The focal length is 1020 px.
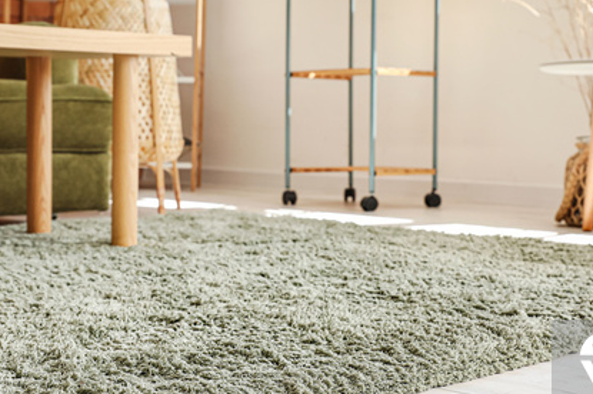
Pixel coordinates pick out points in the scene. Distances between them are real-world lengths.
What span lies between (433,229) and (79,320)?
60.9 inches

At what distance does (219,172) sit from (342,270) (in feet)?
9.91

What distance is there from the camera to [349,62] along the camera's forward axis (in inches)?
163

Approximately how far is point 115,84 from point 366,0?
7.33ft

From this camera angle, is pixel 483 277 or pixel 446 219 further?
pixel 446 219

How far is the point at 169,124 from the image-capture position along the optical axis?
3647 mm

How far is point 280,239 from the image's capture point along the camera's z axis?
231 centimetres

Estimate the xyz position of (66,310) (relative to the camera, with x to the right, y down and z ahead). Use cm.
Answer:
(-33, 16, 147)

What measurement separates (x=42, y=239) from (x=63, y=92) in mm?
736

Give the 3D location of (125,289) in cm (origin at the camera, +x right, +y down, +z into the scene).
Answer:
(-28, 15, 167)

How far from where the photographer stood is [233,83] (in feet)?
15.6

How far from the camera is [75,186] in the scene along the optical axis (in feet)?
9.62

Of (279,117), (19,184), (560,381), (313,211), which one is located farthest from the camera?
(279,117)

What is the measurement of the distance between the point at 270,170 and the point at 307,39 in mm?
614

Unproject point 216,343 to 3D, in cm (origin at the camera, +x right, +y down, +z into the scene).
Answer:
(-10, 18, 125)

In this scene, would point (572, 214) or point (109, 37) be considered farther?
point (572, 214)

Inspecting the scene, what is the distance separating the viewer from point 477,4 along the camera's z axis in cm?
383

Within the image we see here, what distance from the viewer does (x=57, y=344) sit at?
1231 millimetres

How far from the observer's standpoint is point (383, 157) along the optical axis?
13.7ft

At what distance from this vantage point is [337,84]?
14.2ft

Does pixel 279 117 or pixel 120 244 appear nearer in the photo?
pixel 120 244

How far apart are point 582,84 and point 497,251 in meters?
1.52

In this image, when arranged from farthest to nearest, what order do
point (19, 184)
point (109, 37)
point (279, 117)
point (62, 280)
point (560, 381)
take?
1. point (279, 117)
2. point (19, 184)
3. point (109, 37)
4. point (62, 280)
5. point (560, 381)
